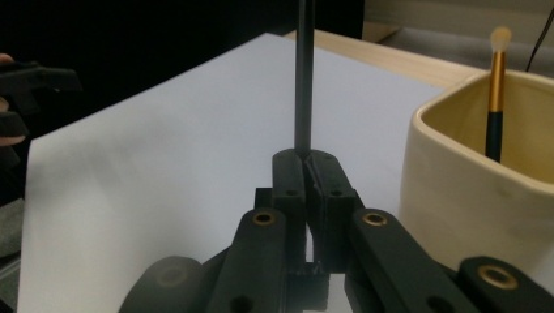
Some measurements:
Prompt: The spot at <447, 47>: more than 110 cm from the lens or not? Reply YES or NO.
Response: YES

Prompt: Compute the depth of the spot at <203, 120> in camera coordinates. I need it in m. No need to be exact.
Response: The spot at <203, 120> sits about 0.42 m away.

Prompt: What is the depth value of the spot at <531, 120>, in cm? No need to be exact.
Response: I'd say 17 cm.

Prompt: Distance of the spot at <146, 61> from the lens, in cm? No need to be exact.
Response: That's 82 cm.

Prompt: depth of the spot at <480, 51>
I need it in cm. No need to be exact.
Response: 152 cm, roughly.

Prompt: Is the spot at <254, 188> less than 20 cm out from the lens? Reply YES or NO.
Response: NO

